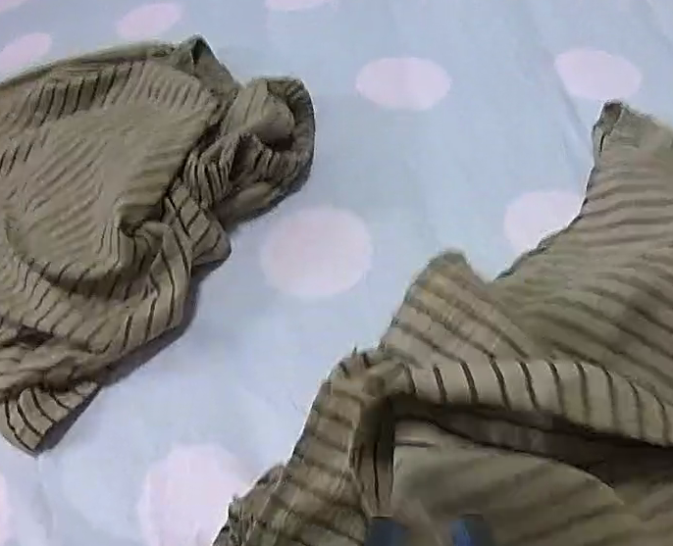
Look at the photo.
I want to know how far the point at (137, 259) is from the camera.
40.1 cm.

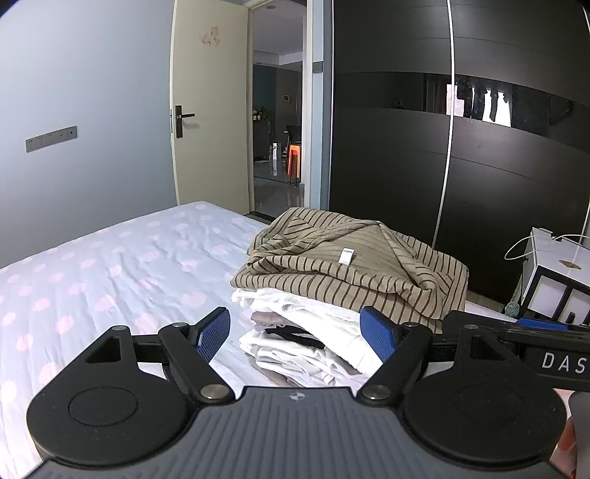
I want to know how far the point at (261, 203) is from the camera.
281.4 cm.

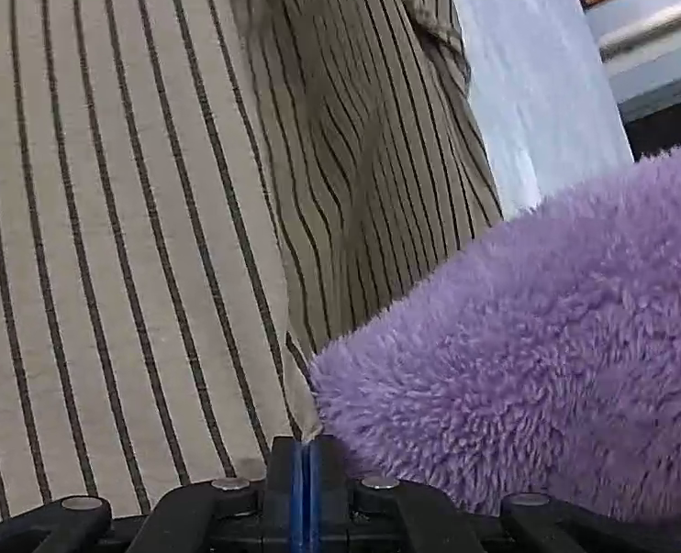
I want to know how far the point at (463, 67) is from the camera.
50.1 cm.

